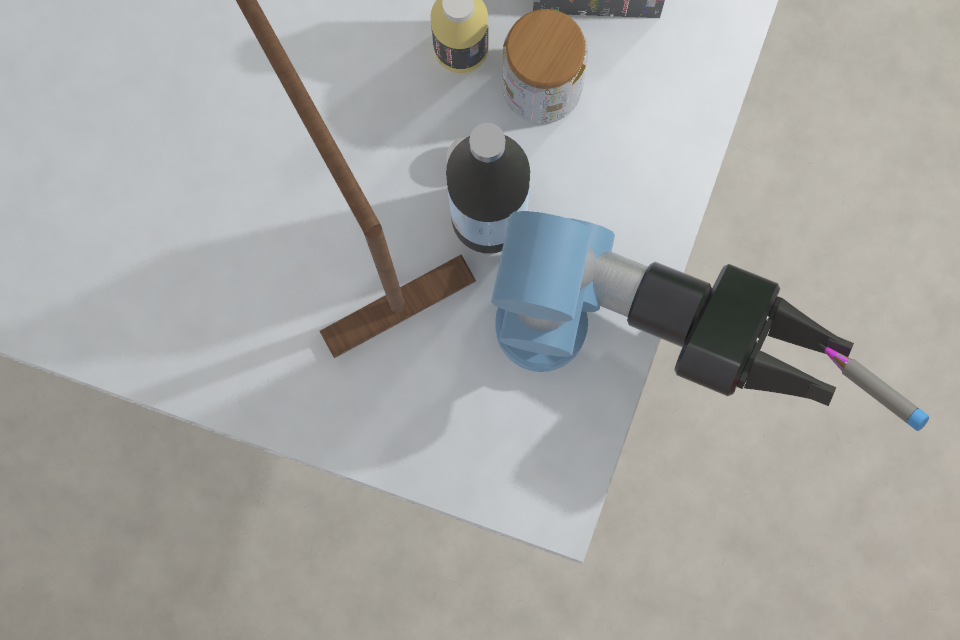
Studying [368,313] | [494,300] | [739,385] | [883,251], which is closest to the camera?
[494,300]

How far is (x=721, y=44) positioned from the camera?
72.86 inches

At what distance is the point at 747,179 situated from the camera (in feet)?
8.302

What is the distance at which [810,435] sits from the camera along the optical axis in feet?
8.116

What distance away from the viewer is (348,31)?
6.091 feet

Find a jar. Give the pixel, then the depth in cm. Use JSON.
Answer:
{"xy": [544, 66], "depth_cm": 171.3}

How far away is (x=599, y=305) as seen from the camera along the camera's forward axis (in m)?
1.734

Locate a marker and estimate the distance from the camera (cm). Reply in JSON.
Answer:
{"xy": [878, 389], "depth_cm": 168.2}

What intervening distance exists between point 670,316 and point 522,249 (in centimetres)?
27.5

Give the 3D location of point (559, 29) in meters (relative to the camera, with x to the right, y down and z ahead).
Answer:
(0.075, -0.274, 1.719)

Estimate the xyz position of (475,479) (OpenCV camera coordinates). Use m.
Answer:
(-0.004, 0.156, 1.784)

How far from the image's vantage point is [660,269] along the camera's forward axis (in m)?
1.712

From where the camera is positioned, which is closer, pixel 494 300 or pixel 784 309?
pixel 494 300

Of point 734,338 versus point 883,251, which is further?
point 883,251

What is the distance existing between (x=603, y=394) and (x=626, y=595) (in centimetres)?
71.5

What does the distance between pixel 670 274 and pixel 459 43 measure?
302 millimetres

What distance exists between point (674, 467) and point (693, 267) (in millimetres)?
277

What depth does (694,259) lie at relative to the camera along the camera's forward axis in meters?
2.513

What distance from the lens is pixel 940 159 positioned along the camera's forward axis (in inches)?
99.69
